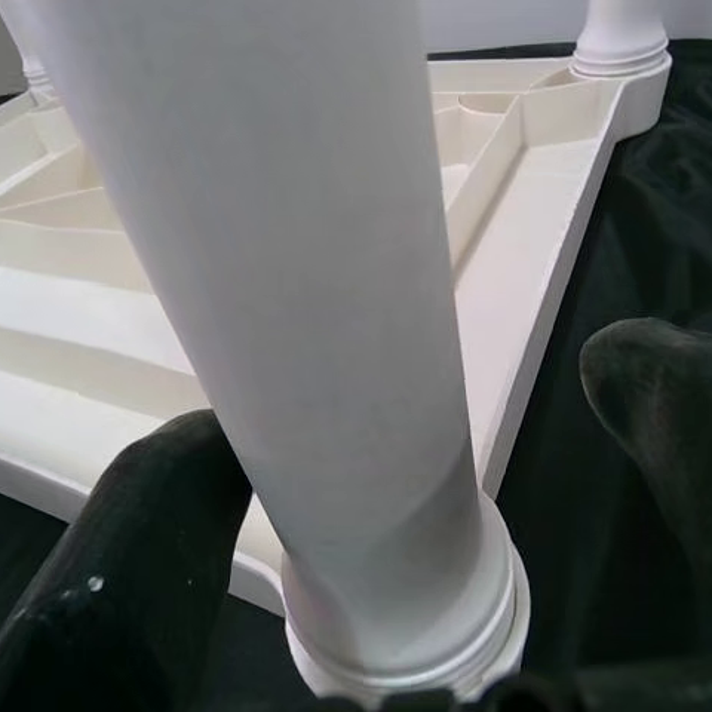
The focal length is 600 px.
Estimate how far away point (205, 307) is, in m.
0.060
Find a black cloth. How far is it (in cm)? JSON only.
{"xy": [711, 236], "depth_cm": 24.6}
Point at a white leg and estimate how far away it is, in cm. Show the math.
Position in the image: (622, 40)
Endpoints: (579, 38), (666, 38)
Span in the image = 666 - 579 = 87 px
Physical span ≈ 4.3 cm
Depth = focal length · physical span / span in the image = 600 · 4.3 / 87 = 29.7 cm
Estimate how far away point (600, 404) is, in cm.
9.2
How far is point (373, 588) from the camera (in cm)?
8.2
